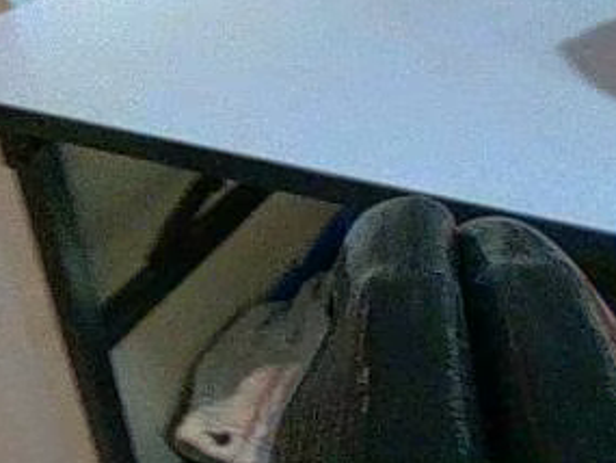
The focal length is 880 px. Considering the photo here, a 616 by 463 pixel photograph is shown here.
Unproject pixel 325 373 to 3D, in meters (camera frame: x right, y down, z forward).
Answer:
(0.002, 0.011, 0.072)

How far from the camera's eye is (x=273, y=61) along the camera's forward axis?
0.49 metres

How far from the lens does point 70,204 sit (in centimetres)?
58.7

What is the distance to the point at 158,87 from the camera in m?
0.47

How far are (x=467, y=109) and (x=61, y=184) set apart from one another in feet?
0.93

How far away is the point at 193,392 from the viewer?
869 mm

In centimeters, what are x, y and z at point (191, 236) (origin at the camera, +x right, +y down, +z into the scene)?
(-9.4, 0.4, 72.7)

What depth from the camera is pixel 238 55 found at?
19.50 inches

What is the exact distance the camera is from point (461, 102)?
425 mm

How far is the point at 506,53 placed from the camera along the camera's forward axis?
0.47 meters

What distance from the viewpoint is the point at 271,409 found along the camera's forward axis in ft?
2.75

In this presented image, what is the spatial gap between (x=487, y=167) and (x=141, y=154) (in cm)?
17.3

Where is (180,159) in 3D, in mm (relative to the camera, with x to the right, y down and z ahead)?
(-61, -35, 427)

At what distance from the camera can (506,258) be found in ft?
0.27
